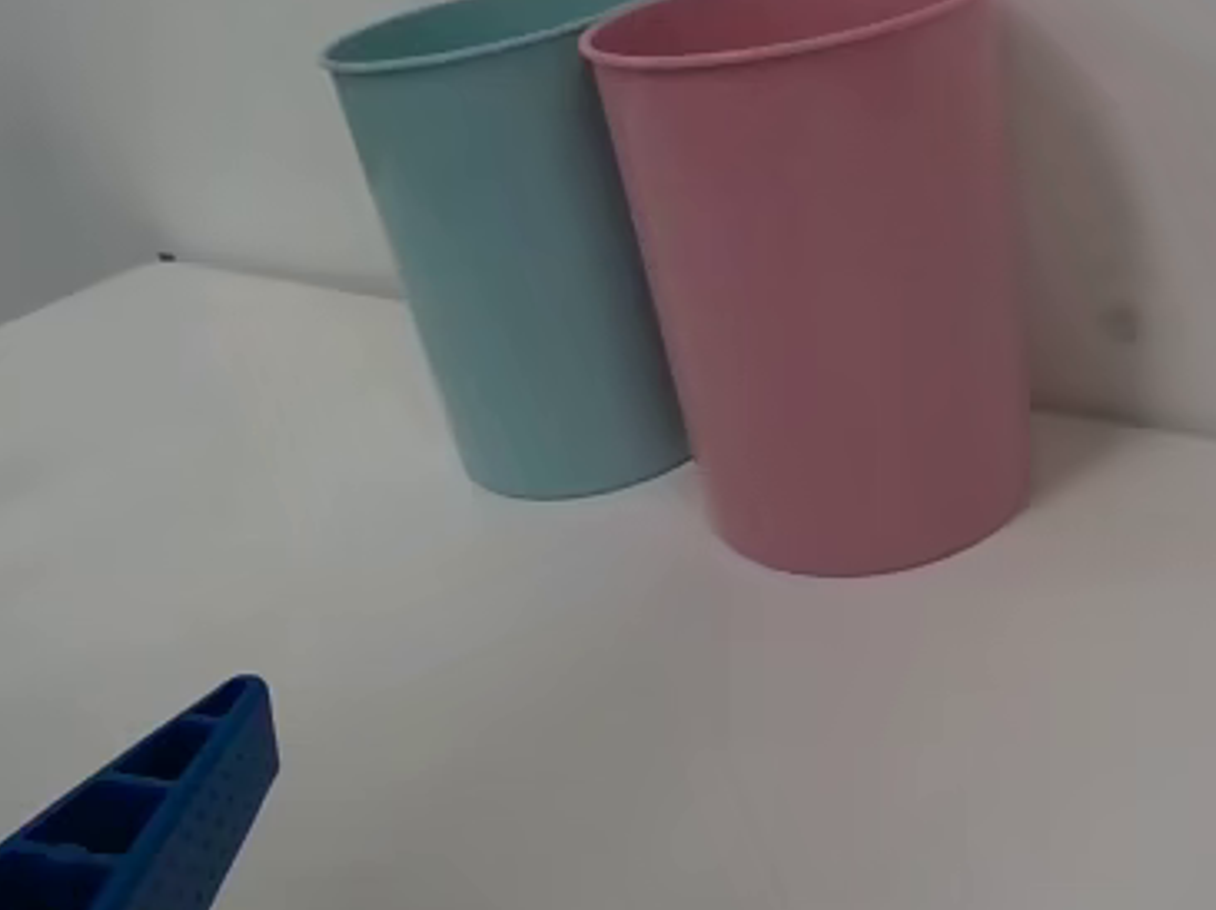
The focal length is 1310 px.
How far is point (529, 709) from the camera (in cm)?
49.5
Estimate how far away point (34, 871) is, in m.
0.11
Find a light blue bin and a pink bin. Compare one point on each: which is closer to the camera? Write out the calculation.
Light blue bin: at (490, 164), depth ~ 55.8 cm
Pink bin: at (822, 214), depth ~ 46.8 cm
Comparison: 46.8 < 55.8
Closer to the camera: pink bin
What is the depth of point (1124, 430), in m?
0.60
